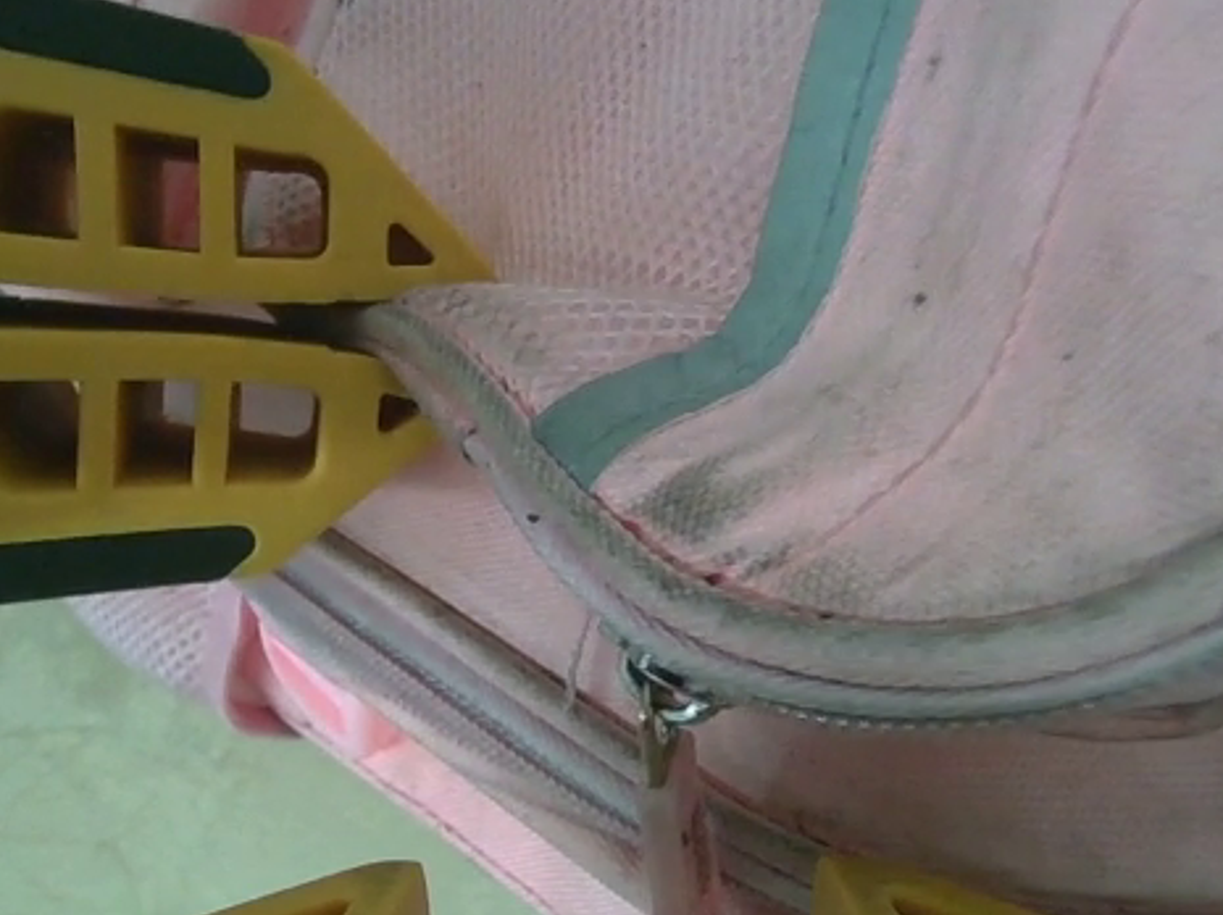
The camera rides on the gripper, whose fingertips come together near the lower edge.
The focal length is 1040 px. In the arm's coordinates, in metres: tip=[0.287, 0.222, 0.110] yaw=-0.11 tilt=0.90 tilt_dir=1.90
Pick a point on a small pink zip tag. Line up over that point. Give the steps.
Small pink zip tag: pixel (679, 871)
Where the gripper would land: (692, 905)
Error right in the image ≈ 0.000 m
Error up in the image ≈ 0.003 m
Image right, in the arm's axes = (cos(yaw), sin(yaw)) = (cos(-0.11), sin(-0.11)) = (0.994, -0.110)
Image up, in the arm's axes = (-sin(yaw), cos(yaw)) = (0.110, 0.994)
Move = error right * image right + error up * image up = 0.000 * (0.994, -0.110) + 0.003 * (0.110, 0.994) = (0.000, 0.003) m
Goal = tip + move = (0.287, 0.222) + (0.000, 0.003) = (0.287, 0.225) m
Distance to move = sqrt(0.000^2 + 0.003^2) = 0.003 m
Lined up before the move (within 0.02 m)? 0.003 < 0.02, so yes
